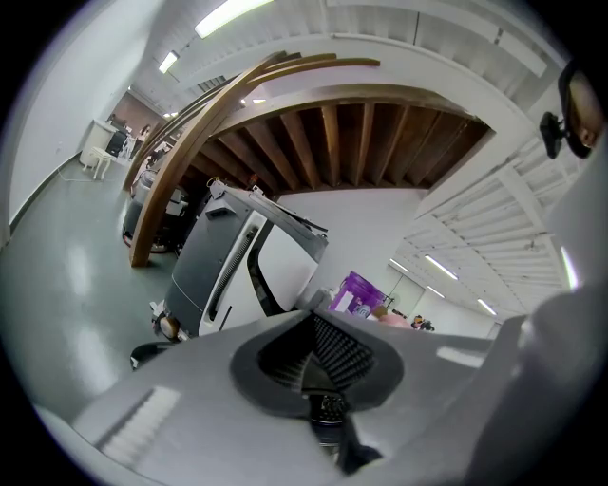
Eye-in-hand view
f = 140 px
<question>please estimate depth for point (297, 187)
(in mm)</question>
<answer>~1914 mm</answer>
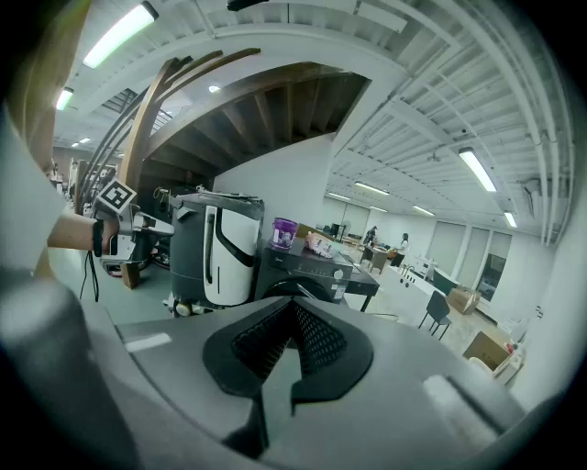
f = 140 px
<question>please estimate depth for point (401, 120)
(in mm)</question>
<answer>~1244 mm</answer>
